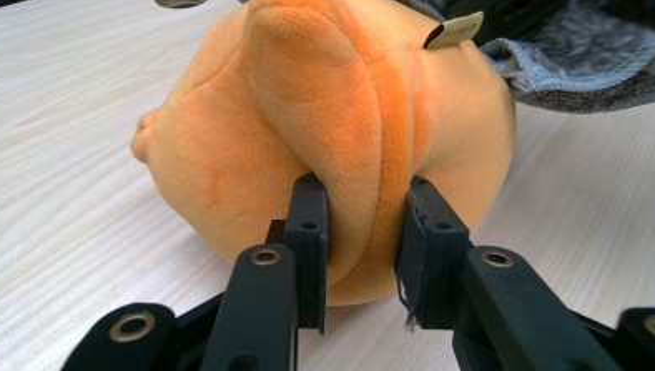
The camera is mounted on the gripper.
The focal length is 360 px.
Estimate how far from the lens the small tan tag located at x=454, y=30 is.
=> Its depth is about 5 inches.
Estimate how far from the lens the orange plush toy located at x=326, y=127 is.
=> Its depth is about 3 inches.
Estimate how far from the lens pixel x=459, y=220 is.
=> Its depth is about 3 inches.
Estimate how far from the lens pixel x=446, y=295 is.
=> Its depth is about 3 inches.
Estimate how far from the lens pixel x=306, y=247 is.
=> Its depth is about 3 inches.
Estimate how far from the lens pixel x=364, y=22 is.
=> Its depth is about 3 inches.
